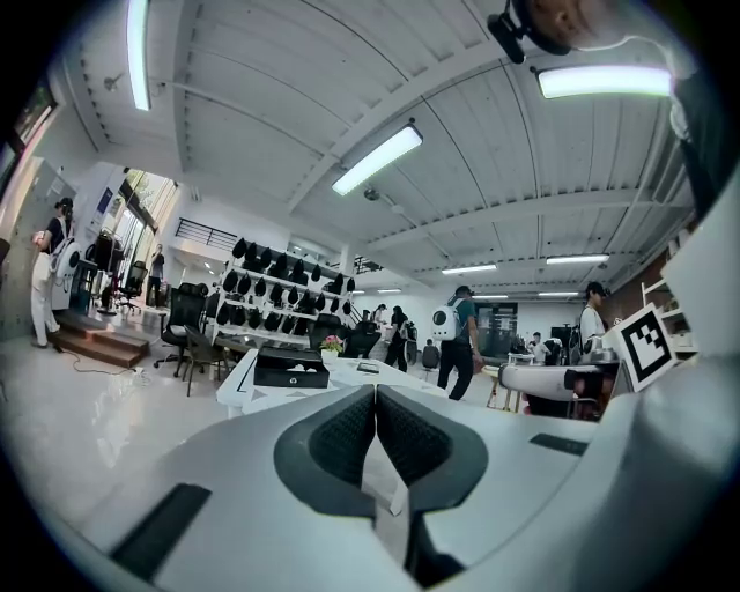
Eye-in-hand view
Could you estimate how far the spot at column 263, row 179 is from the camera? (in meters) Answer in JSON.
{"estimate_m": 2.09}
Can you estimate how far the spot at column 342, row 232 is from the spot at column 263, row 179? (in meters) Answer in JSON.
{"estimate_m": 1.76}
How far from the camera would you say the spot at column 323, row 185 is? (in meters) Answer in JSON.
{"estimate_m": 2.20}
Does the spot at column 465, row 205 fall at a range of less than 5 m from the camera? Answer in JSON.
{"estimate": true}
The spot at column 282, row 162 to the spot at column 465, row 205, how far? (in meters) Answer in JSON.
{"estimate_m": 2.55}
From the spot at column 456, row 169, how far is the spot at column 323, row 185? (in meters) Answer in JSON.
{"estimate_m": 1.77}
